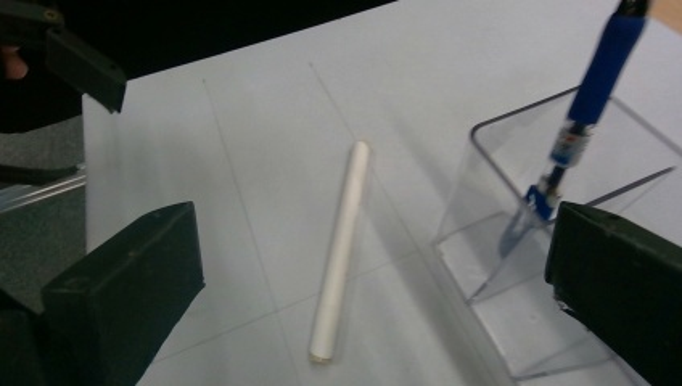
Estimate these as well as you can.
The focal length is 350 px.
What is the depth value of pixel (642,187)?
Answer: The camera is 4.8 inches from pixel (642,187).
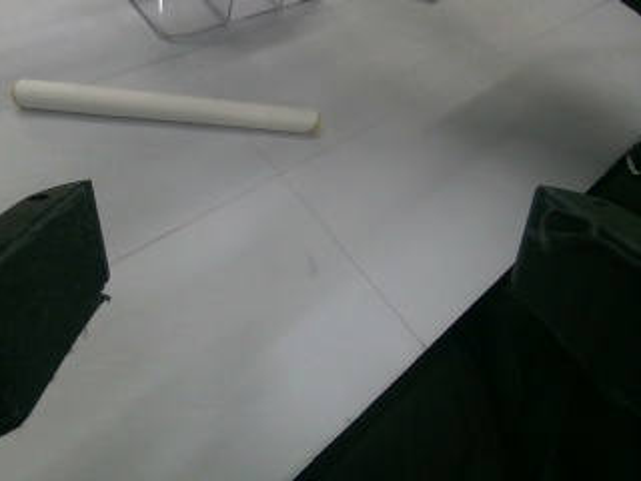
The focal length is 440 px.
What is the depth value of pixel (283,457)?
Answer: The camera is 6.2 inches from pixel (283,457).
